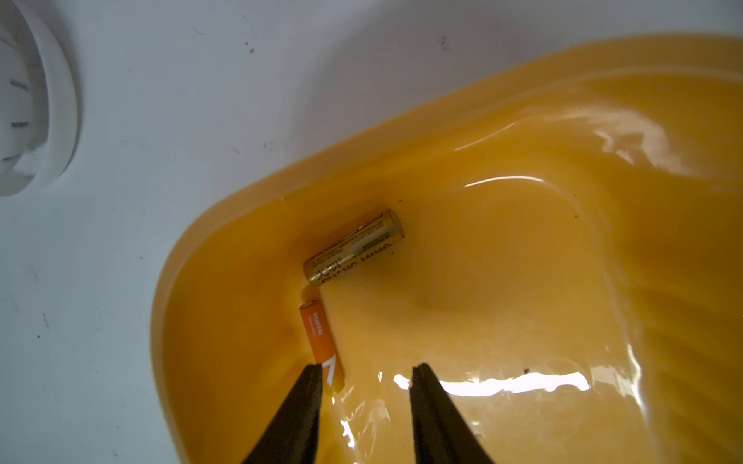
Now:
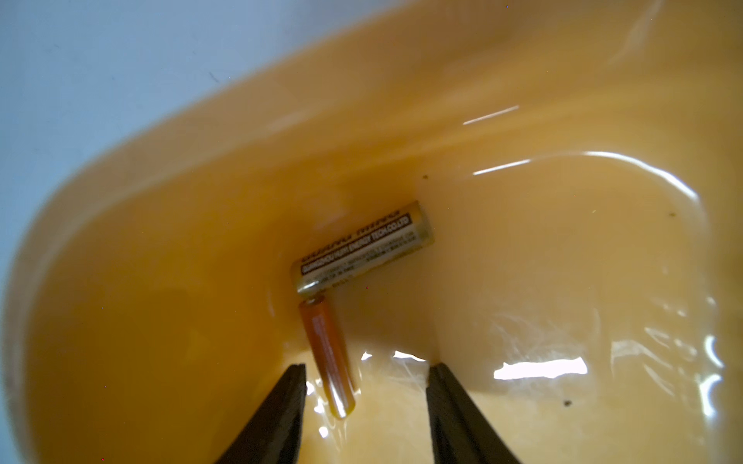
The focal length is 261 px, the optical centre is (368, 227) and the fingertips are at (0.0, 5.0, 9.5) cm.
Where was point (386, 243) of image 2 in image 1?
[369, 242]
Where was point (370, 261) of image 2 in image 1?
[356, 256]
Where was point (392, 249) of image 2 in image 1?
[373, 246]
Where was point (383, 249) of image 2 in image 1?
[367, 247]
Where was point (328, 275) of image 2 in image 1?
[328, 268]
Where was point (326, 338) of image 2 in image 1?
[319, 331]
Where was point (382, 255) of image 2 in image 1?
[365, 251]
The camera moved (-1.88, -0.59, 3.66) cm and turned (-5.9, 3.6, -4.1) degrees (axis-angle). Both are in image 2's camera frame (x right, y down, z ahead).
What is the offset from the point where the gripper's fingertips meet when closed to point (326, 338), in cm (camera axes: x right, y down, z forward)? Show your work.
In image 1: (319, 331)
Lens distortion: small
Without the rotation = (319, 331) rotated by (5.9, -3.6, 4.1) degrees = (298, 298)
Parallax in y = 298 − 338 = -40 px
Pixels from centre = 298 − 227 = 71 px
Depth = (focal length × move down − pixels from centre × move ahead) / parallax = (261 × (-0.59) − 71 × 3.66) / (-40) = (-153.99 − 259.86) / (-40) = -413.85 / (-40) = 10.3 cm
Right of the camera ≈ -1.7 cm
Down from the camera ≈ 4.1 cm
From the fingertips = (right, down, depth) − fingertips = (-1.7, 4.1, 10.3) − (0.0, 5.0, 9.5) = (-1.7, -0.9, 0.8) cm
Between the fingers? maybe
